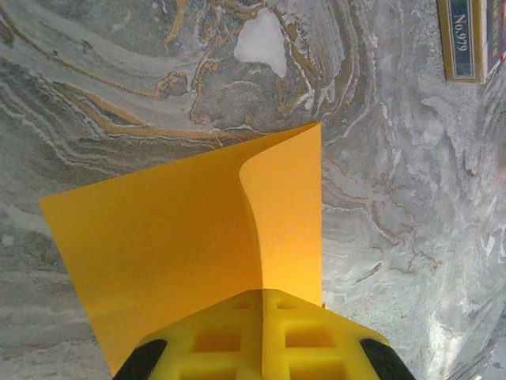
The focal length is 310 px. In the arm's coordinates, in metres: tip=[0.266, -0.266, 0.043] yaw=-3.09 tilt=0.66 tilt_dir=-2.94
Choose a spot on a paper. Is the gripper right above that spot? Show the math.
Paper: pixel (159, 243)
Going straight down, the gripper lands at: (216, 267)
Error right in the image ≈ -0.019 m
Error up in the image ≈ 0.016 m
Image right, in the arm's axes = (cos(yaw), sin(yaw)) = (cos(-3.09), sin(-3.09)) = (-0.999, -0.052)
Image up, in the arm's axes = (-sin(yaw), cos(yaw)) = (0.052, -0.999)
Move = error right × image right + error up × image up = -0.019 × (-0.999, -0.052) + 0.016 × (0.052, -0.999) = (0.020, -0.015) m
Target = tip + move = (0.266, -0.266) + (0.020, -0.015) = (0.286, -0.281) m
Distance to move = √(0.020² + (-0.015)²) = 0.025 m
Lined up (within 0.02 m)? 0.025 ≥ 0.02, so no
